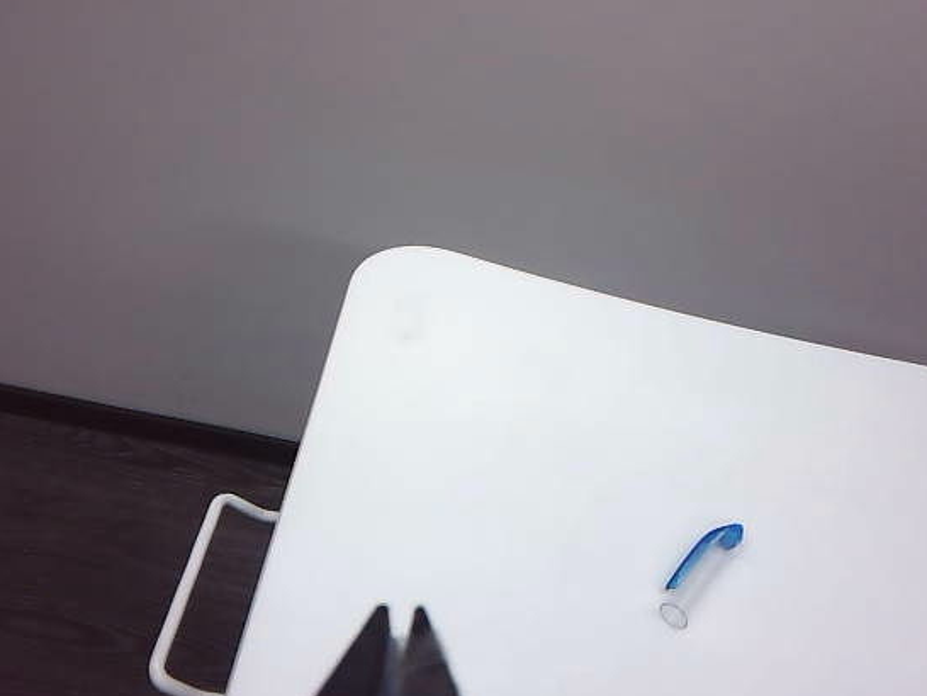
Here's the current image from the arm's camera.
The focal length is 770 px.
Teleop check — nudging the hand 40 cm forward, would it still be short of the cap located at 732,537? Nope
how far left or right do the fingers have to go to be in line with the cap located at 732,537 12.6 cm right
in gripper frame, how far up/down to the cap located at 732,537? 17.6 cm down
